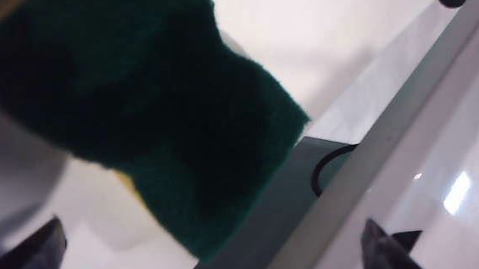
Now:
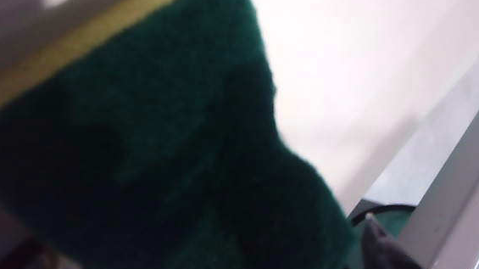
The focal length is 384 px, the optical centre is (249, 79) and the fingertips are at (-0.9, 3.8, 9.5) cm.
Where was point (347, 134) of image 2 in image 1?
[305, 57]
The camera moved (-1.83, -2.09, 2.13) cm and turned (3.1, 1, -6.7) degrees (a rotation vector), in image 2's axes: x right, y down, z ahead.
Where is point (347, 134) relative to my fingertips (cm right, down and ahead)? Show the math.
Match in image 1: (305, 57)
Lens distortion: small
Corrected for the turn = (305, 57) rotated by (-3.1, -1, 6.7) degrees = (299, 84)
Disparity in y = 84 − 134 = -50 px
Pixels from centre = 84 − 79 = 5 px
Depth = (focal length × move down − pixels from centre × move ahead) ÷ disparity = (384 × (-2.09) − 5 × 2.13) ÷ (-50) = (-802.56 − 10.65) ÷ (-50) = -813.21 ÷ (-50) = 16.3 cm
Right of the camera = (x − centre x) × depth ÷ focal length = (347 − 249) × 16.3 ÷ 384 = 4.2 cm
Down from the camera = (y − centre y) × depth ÷ focal length = (134 − 79) × 16.3 ÷ 384 = 2.3 cm
From the fingertips = (right, down, depth) − fingertips = (4.2, 2.3, 16.3) − (-0.9, 3.8, 9.5) = (5.1, -1.5, 6.8) cm
Would the fingertips close on that exact spot? no
